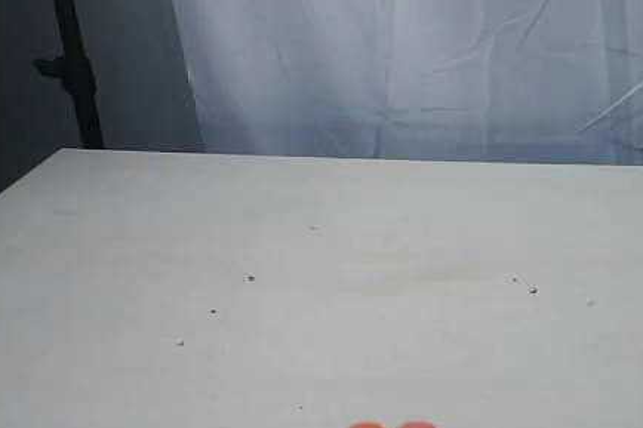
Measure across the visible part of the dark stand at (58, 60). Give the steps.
Physical size ≈ 4.9 cm
Endpoints: (34, 66), (84, 54)
Size in pixels = √((84 − 34)² + (66 − 54)²) = 51 px
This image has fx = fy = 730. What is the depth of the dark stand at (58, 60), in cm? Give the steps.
Depth = focal length × physical size ÷ size in pixels = 730 × 4.9 ÷ 51 = 70.1 cm
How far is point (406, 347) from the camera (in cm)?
44.3
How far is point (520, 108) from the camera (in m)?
0.688
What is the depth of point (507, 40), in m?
0.659
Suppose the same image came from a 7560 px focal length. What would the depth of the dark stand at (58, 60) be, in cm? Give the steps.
Depth = focal length × physical size ÷ size in pixels = 7560 × 4.9 ÷ 51 = 726.4 cm
